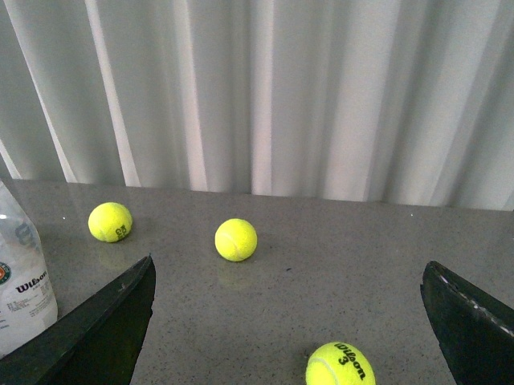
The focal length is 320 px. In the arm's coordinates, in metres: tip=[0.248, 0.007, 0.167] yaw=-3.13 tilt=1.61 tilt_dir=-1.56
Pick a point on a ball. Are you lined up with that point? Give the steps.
Ball: pixel (339, 365)
Going straight down, the gripper lands: below the image
Error right in the image: about 0.063 m
Error up in the image: about 0.113 m
Image right, in the arm's axes = (cos(yaw), sin(yaw)) = (cos(-3.13), sin(-3.13)) = (-1.000, -0.012)
Image up, in the arm's axes = (-sin(yaw), cos(yaw)) = (0.012, -1.000)
Move = error right * image right + error up * image up = 0.063 * (-1.000, -0.012) + 0.113 * (0.012, -1.000) = (-0.062, -0.114) m
Target = tip + move = (0.248, 0.007) + (-0.062, -0.114) = (0.186, -0.107) m
Length of the move = sqrt((-0.062)^2 + (-0.114)^2) = 0.130 m
Lined up (within 0.02 m)? 0.130 >= 0.02, so no
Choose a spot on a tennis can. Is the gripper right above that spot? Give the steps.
Tennis can: pixel (20, 281)
Going straight down, the gripper lands: below the image
Error right in the image: about -0.261 m
Error up in the image: about 0.173 m
Image right, in the arm's axes = (cos(yaw), sin(yaw)) = (cos(-3.13), sin(-3.13)) = (-1.000, -0.012)
Image up, in the arm's axes = (-sin(yaw), cos(yaw)) = (0.012, -1.000)
Move = error right * image right + error up * image up = -0.261 * (-1.000, -0.012) + 0.173 * (0.012, -1.000) = (0.263, -0.170) m
Target = tip + move = (0.248, 0.007) + (0.263, -0.170) = (0.511, -0.163) m
Length of the move = sqrt(0.263^2 + (-0.170)^2) = 0.313 m
Lined up (within 0.02 m)? 0.313 >= 0.02, so no
